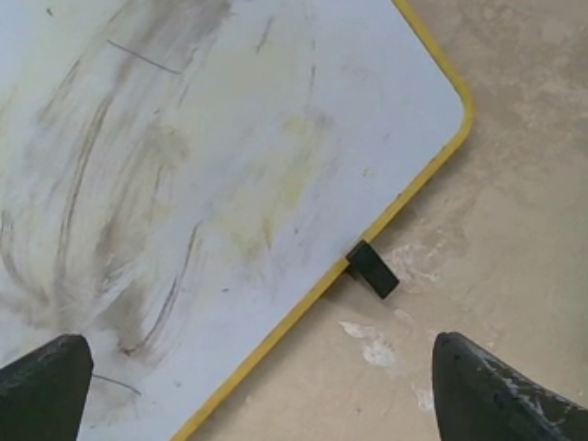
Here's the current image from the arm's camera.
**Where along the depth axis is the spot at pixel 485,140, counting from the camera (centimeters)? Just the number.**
38.5

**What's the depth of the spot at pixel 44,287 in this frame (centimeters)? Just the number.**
28.9

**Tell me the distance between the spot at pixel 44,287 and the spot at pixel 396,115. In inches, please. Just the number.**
7.4

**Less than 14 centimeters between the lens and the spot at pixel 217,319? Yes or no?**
no

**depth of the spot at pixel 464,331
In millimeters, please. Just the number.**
351

